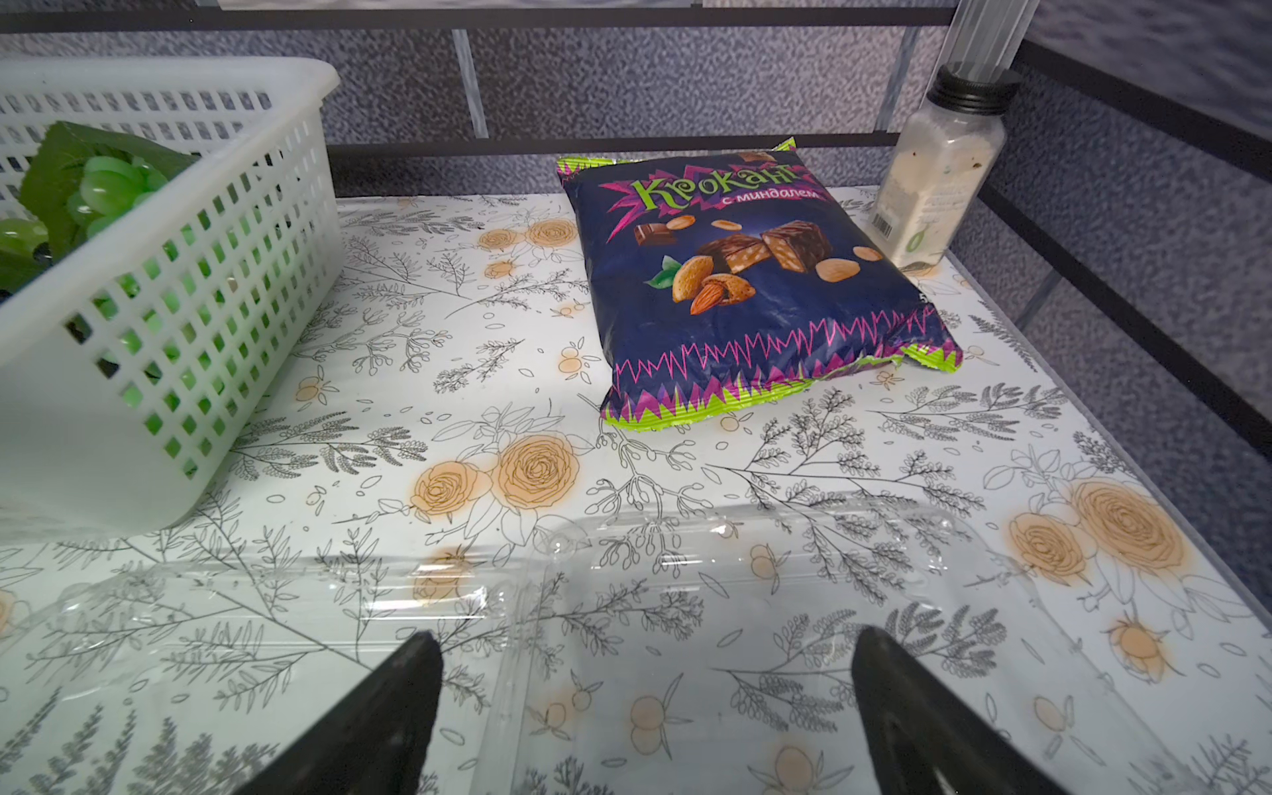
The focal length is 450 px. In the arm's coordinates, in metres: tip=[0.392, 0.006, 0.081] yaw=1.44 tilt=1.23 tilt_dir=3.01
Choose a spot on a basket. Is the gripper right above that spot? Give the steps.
Basket: pixel (207, 289)
Going straight down, the gripper lands at: (645, 724)
Offset right in the image: about -0.178 m
Offset up in the image: about 0.125 m
Image right, in the arm's axes = (cos(yaw), sin(yaw)) = (cos(1.44), sin(1.44)) = (0.130, 0.991)
Image up, in the arm's axes = (-sin(yaw), cos(yaw)) = (-0.991, 0.130)
Move = offset right * image right + offset up * image up = -0.178 * (0.130, 0.991) + 0.125 * (-0.991, 0.130) = (-0.147, -0.160) m
Target = tip + move = (0.392, 0.006) + (-0.147, -0.160) = (0.245, -0.154) m
Distance to move = sqrt((-0.147)^2 + (-0.160)^2) = 0.217 m
Lined up (within 0.02 m)? 0.217 >= 0.02, so no
